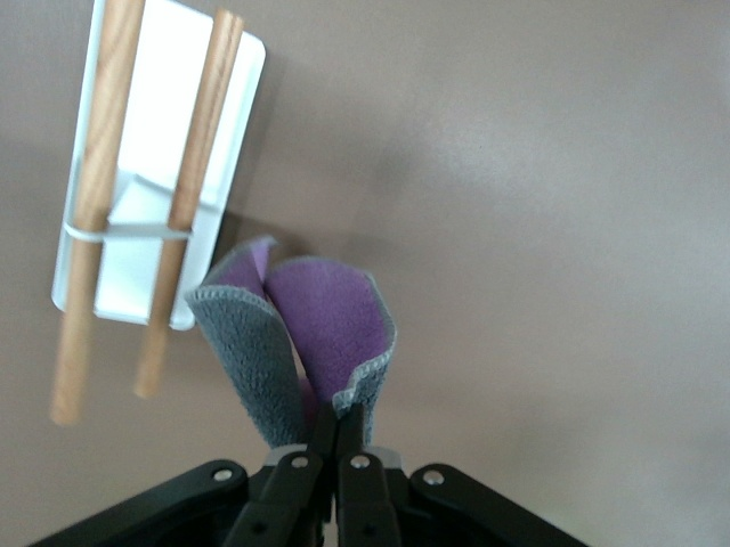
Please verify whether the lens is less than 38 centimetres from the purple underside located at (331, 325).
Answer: yes
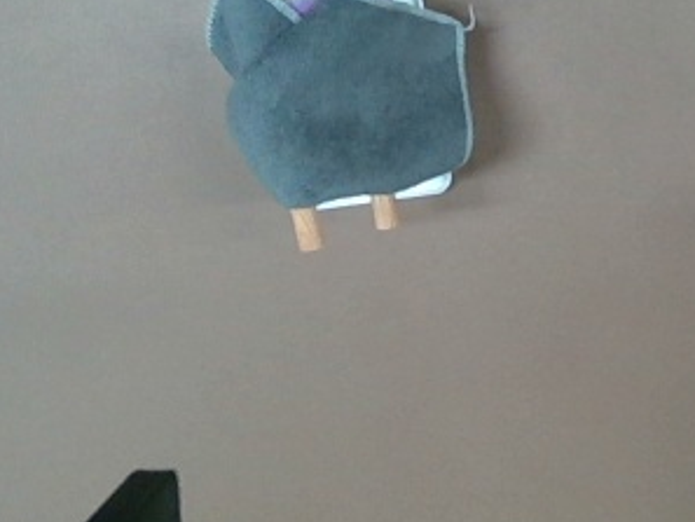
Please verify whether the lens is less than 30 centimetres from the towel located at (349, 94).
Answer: no
